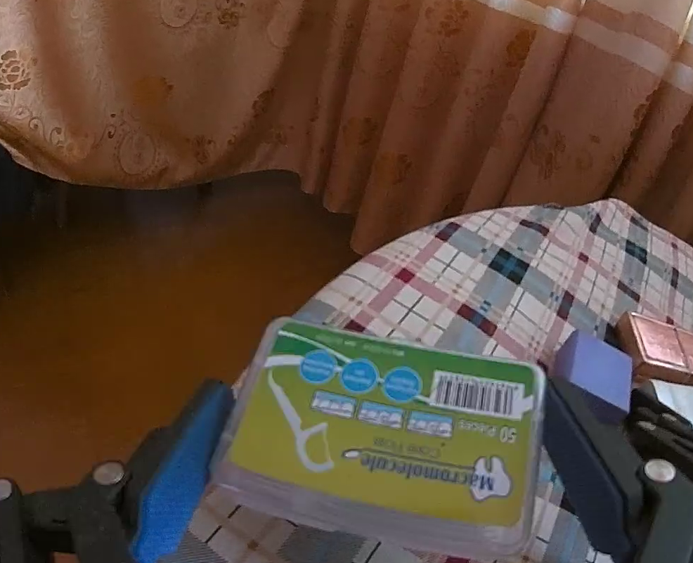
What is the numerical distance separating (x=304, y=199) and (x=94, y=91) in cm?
70.2

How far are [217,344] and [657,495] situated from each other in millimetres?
900

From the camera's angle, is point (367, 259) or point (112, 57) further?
point (112, 57)

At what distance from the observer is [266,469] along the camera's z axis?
0.090m

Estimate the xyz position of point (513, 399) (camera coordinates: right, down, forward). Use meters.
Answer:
(0.040, 0.029, 0.096)

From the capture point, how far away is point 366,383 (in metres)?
0.104

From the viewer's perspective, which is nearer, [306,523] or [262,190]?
[306,523]

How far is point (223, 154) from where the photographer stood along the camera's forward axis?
3.371 ft

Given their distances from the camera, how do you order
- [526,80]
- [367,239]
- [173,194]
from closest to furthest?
[526,80]
[367,239]
[173,194]

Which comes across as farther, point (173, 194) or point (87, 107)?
point (173, 194)

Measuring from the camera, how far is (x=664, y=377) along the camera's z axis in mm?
185

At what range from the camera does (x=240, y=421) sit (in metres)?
0.099

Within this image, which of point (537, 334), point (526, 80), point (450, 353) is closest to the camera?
point (450, 353)

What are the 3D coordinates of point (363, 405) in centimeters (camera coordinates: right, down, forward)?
(0.4, 3.0, 9.9)

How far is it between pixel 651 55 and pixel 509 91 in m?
0.251

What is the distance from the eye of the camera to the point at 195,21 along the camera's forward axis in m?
0.732

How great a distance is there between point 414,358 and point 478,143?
0.661 m

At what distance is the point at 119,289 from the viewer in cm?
92.8

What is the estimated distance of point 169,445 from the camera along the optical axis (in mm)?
82

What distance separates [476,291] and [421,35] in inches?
26.40

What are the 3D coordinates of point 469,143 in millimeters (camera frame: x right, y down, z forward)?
(211, -238, 694)

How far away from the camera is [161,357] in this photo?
2.745 ft

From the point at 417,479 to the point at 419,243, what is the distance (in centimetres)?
16.3
